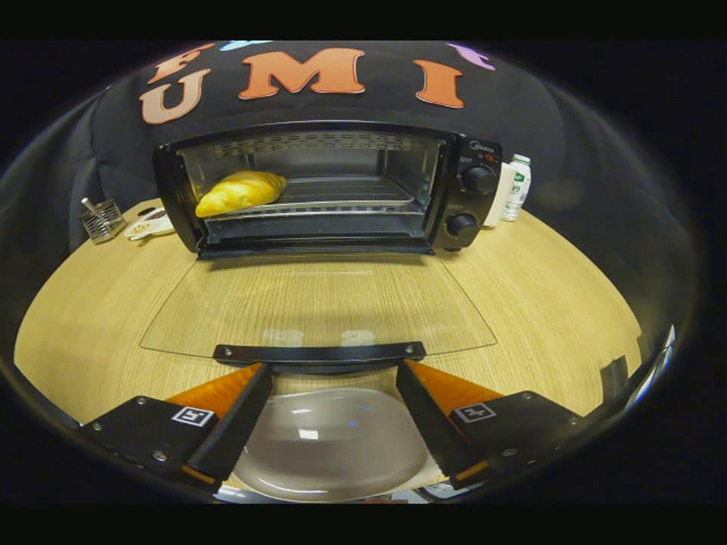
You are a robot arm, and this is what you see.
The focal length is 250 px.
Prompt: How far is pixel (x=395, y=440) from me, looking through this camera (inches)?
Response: 5.3 inches.

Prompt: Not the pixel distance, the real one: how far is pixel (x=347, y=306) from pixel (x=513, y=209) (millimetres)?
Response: 503 millimetres.

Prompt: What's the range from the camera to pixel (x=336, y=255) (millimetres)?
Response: 328 millimetres.

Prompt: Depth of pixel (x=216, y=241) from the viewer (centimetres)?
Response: 28.4 centimetres.

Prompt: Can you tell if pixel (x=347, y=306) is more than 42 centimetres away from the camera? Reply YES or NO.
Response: NO.

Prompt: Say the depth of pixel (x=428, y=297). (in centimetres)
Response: 27.7 centimetres.

